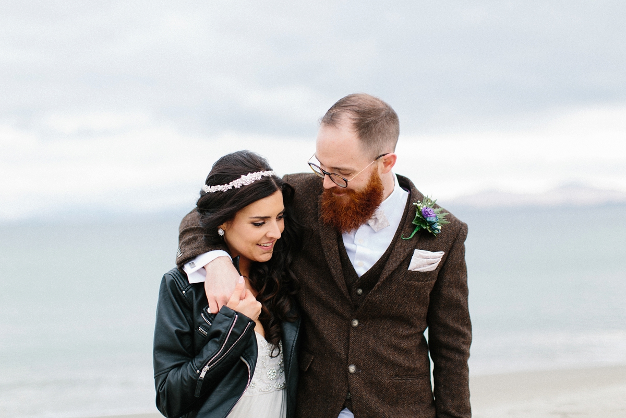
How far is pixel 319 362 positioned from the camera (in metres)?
2.51

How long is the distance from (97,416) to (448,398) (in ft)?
18.7

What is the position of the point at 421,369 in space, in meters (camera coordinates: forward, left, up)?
(2.57, -0.56, -0.82)

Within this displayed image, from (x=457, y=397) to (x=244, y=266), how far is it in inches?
51.4

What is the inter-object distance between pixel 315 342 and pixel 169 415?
0.76 metres

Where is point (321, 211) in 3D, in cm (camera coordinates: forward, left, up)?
(266, -4, -2)

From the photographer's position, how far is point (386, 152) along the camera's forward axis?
8.79 feet

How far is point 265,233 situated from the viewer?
98.3 inches

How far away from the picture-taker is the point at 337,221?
101 inches

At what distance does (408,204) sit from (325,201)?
44 centimetres

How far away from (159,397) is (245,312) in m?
0.53

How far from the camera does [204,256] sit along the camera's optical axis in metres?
2.43

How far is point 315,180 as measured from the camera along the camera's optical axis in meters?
2.88

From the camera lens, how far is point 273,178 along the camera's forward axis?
8.55ft

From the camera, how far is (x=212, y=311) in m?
2.25

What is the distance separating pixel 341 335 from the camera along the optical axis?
247cm

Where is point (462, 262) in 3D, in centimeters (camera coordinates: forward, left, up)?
(259, -78, -28)

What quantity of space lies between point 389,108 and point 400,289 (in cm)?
98
